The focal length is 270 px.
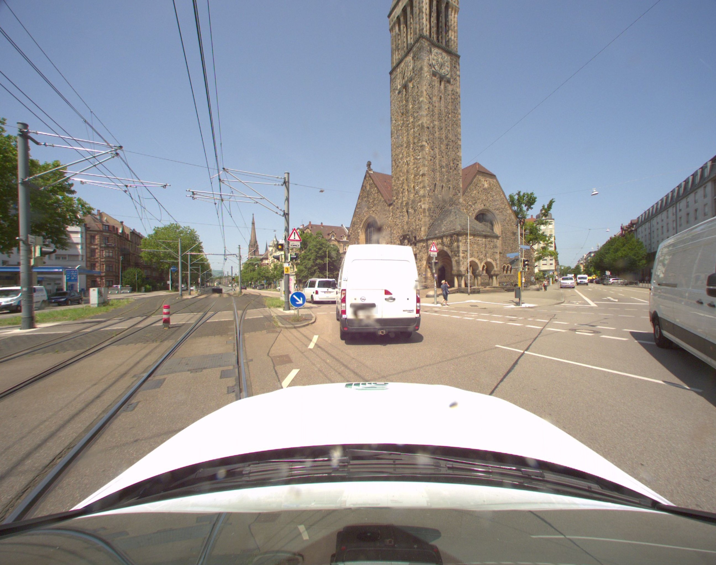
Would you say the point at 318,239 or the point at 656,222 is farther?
the point at 656,222

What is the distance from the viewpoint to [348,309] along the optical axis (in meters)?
6.33

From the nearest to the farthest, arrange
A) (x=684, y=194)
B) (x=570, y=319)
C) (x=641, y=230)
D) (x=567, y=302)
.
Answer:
(x=570, y=319) → (x=567, y=302) → (x=684, y=194) → (x=641, y=230)

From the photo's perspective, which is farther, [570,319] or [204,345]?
[570,319]

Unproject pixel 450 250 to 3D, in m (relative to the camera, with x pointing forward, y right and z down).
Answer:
(30.41, 9.87, -3.40)

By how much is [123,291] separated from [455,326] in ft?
279

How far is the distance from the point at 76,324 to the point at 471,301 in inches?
881

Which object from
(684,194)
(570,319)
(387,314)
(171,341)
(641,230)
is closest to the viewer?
(387,314)

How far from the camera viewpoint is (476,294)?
27.7 m

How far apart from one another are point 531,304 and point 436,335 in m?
14.6

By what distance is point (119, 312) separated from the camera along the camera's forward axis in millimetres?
15589

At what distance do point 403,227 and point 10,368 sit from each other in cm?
3615

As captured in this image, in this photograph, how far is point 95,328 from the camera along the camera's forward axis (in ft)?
31.9

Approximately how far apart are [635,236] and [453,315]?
8739cm

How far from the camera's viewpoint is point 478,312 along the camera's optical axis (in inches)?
551

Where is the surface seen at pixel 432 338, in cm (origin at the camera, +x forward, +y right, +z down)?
(714, 185, 152)

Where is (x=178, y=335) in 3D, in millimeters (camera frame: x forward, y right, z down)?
(8091, -5584, 1621)

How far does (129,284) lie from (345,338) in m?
86.2

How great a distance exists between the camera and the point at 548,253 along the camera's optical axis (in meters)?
64.7

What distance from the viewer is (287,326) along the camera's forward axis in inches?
357

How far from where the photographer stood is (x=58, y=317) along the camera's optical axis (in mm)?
13181

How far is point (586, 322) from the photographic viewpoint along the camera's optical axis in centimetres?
1005
